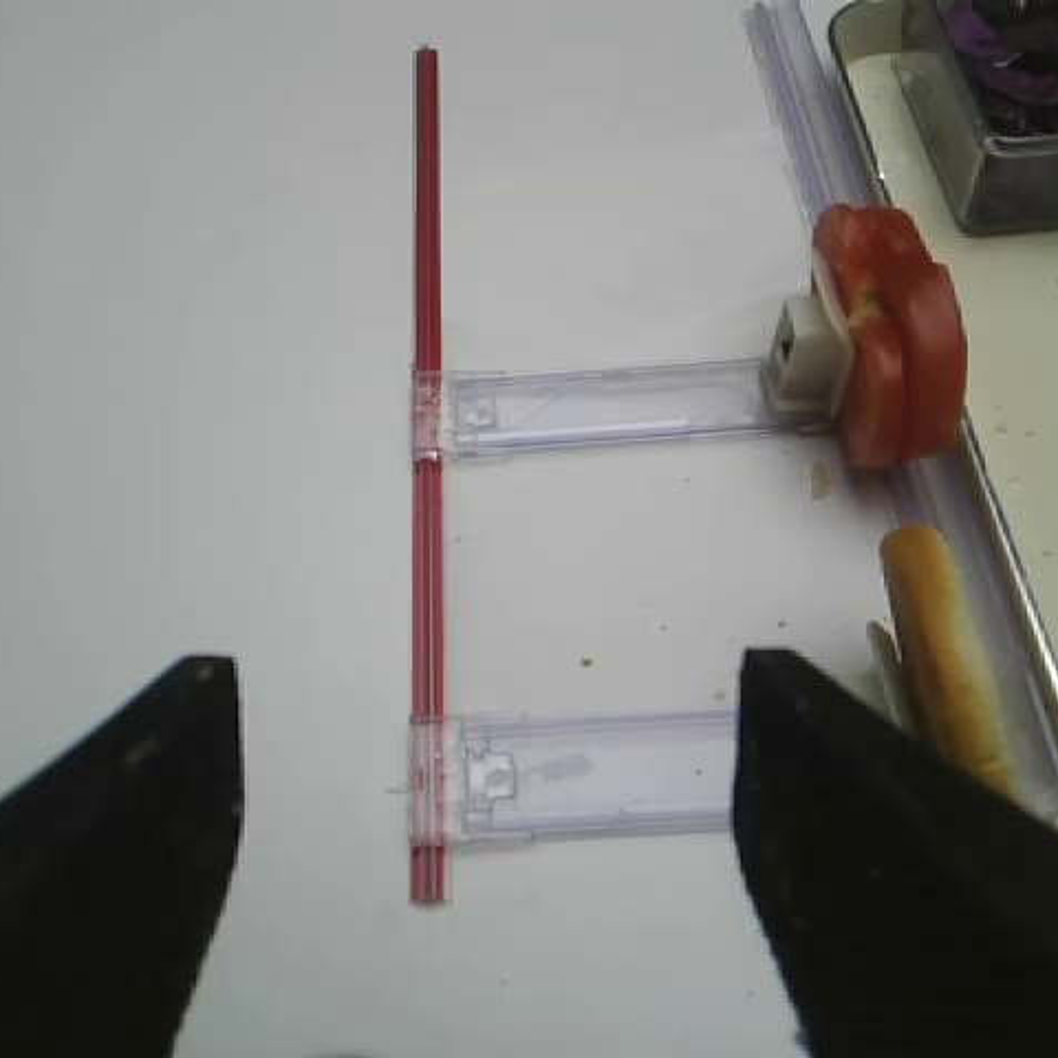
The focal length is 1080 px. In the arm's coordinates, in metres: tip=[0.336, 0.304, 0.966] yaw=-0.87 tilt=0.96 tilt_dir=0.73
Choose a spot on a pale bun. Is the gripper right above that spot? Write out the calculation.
Pale bun: at (942, 649)
Going straight down, the gripper lands at: (513, 1005)
Gap right in the picture ~ 0.104 m
Gap up in the picture ~ 0.063 m
Picture right, in the arm's axes = (cos(yaw), sin(yaw)) = (cos(-0.87), sin(-0.87)) = (0.645, -0.764)
Picture up, in the arm's axes = (-sin(yaw), cos(yaw)) = (0.764, 0.645)
Move = gap right * picture right + gap up * picture up = 0.104 * (0.645, -0.764) + 0.063 * (0.764, 0.645) = (0.115, -0.039) m
Target = tip + move = (0.336, 0.304) + (0.115, -0.039) = (0.451, 0.265) m
Distance to move = sqrt(0.115**2 + (-0.039)**2) = 0.121 m
Lined up (within 0.02 m)? 0.121 >= 0.02, so no
